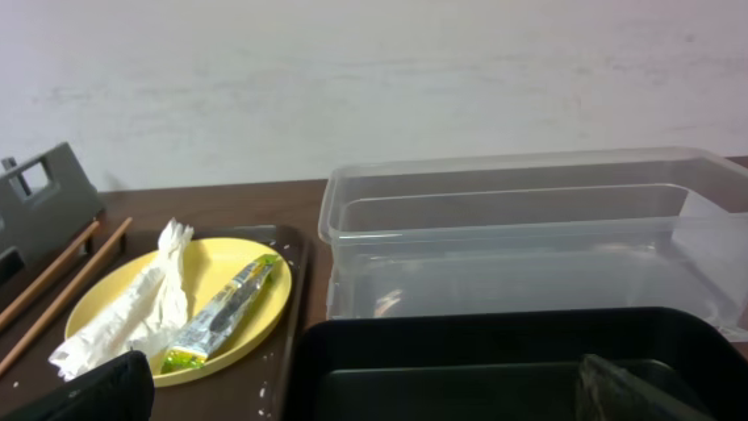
Q1. Given the black tray located at (x=426, y=394), is the thin wooden chopstick located at (x=95, y=262) left or right of it in the image?
A1. Left

Q2. Is the black tray located at (x=426, y=394) farther from the camera or closer to it than the thin wooden chopstick located at (x=95, y=262)?
A2. Closer

Q3. Which direction, right or left, gets the thin wooden chopstick located at (x=95, y=262) over to the yellow plate located at (x=218, y=257)?
A3. Right

Q4. If a person carried the black tray located at (x=426, y=394) to the yellow plate located at (x=218, y=257), would they be moving it farther from the camera or closer to the camera?
A4. Farther

Q5. Which way, up or down in the image, would the yellow plate located at (x=218, y=257) have to slide to end up at the black tray located at (x=426, y=394)?
A5. Down

